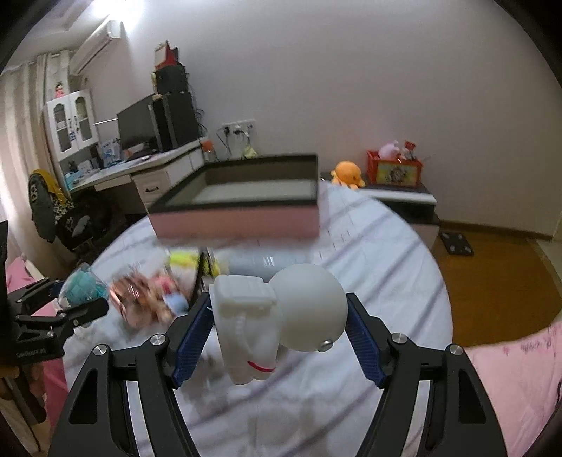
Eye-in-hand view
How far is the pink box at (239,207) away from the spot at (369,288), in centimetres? ~19.0 cm
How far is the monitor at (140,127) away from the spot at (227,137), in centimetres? ~73.5 cm
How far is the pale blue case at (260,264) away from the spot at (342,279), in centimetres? ~8.9 cm
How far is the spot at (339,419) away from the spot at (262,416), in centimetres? ~5.6 cm
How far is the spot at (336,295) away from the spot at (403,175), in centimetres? ~126.1 cm
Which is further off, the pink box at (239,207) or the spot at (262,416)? The pink box at (239,207) is further.
